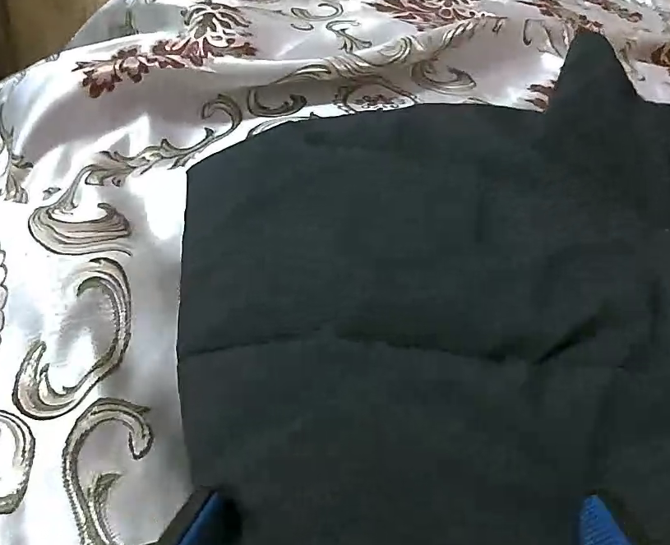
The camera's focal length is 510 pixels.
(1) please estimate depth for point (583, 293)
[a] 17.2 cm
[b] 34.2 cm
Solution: [a] 17.2 cm
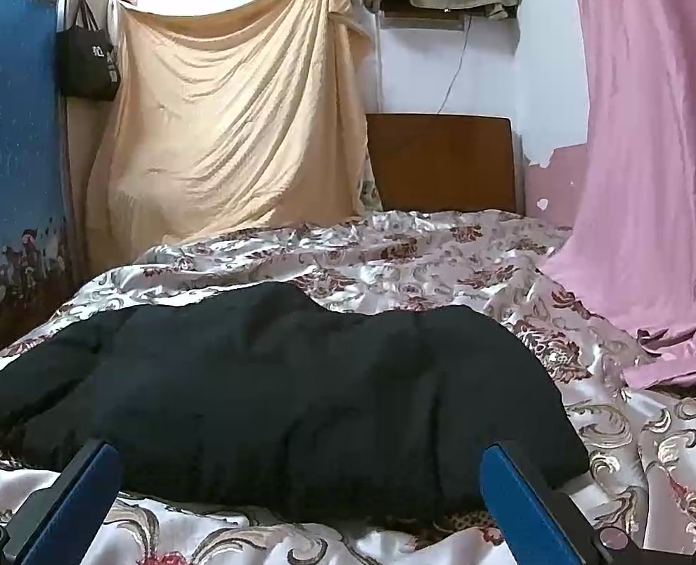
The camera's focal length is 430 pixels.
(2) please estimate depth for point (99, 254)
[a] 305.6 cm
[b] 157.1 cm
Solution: [b] 157.1 cm
